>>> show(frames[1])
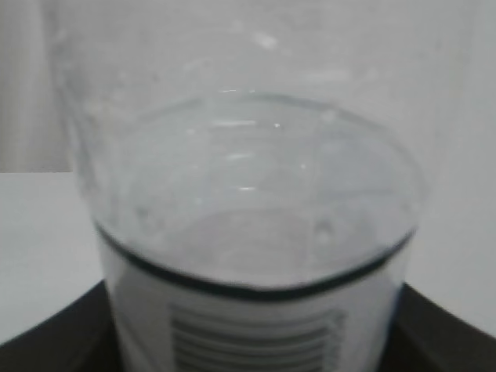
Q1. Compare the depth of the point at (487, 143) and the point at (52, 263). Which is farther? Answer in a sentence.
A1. That's the point at (52, 263).

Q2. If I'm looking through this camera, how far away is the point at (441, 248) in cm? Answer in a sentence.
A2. I'd say 42.2 cm.

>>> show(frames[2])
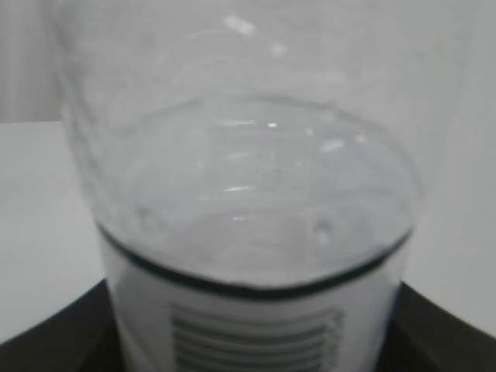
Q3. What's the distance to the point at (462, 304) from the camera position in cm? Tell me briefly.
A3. Somewhere near 40.7 cm.

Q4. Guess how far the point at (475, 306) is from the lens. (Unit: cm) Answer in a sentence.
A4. It's about 39.8 cm away.

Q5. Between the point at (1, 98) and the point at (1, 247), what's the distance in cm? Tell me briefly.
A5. Somewhere around 37.3 cm.

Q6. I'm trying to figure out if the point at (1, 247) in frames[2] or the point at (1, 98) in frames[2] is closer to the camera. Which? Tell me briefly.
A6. The point at (1, 247) in frames[2], it seems.

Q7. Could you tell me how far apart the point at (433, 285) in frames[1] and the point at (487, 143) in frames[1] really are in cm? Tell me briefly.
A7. ~16.2 cm

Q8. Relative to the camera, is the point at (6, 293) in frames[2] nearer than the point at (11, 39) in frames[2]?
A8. yep

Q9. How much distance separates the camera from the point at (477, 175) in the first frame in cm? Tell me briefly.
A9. Somewhere near 39.6 cm.

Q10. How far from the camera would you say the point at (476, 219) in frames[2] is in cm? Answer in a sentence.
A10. It's about 38.7 cm away.

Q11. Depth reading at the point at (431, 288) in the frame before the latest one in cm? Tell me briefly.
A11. Somewhere near 43.1 cm.

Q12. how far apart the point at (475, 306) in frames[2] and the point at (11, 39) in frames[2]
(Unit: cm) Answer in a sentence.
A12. The distance is about 81.4 cm.

